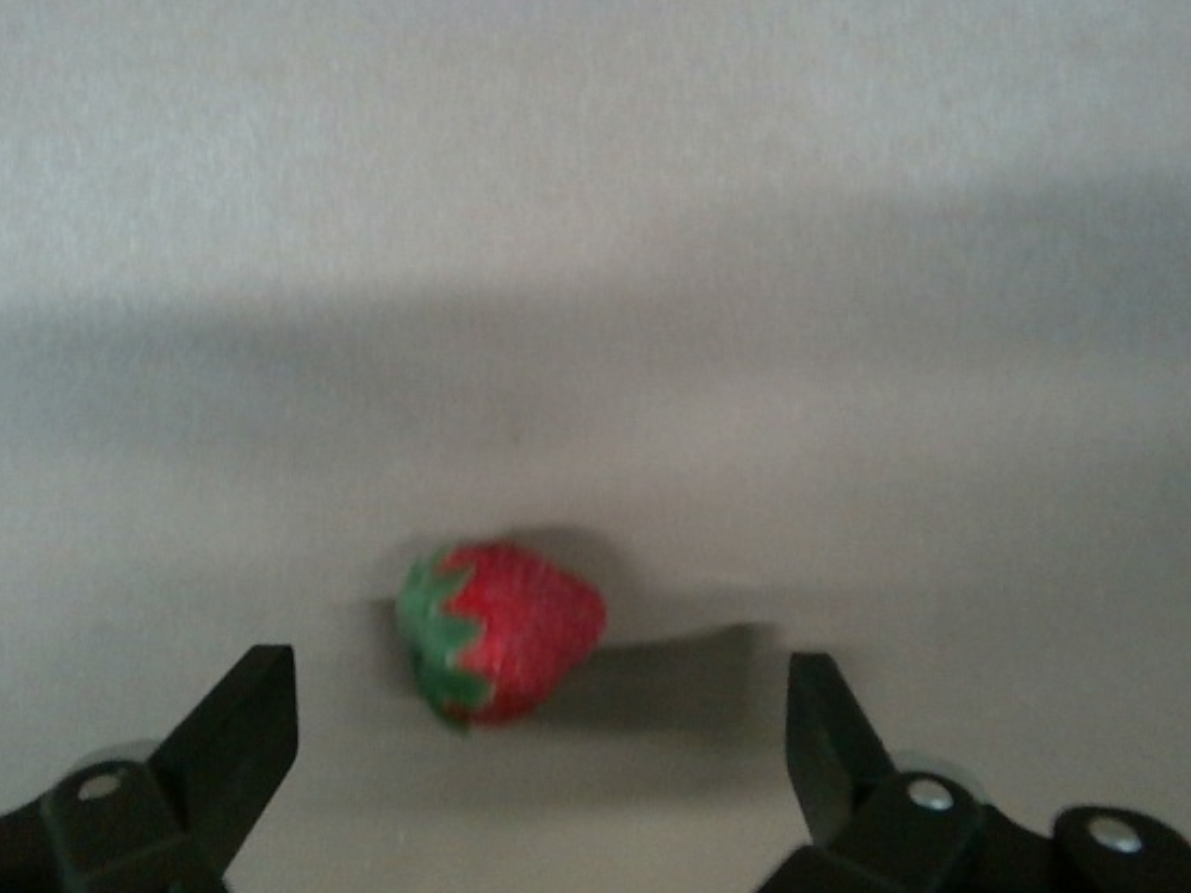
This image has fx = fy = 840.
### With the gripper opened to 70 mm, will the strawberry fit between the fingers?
yes

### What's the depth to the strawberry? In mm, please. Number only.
137

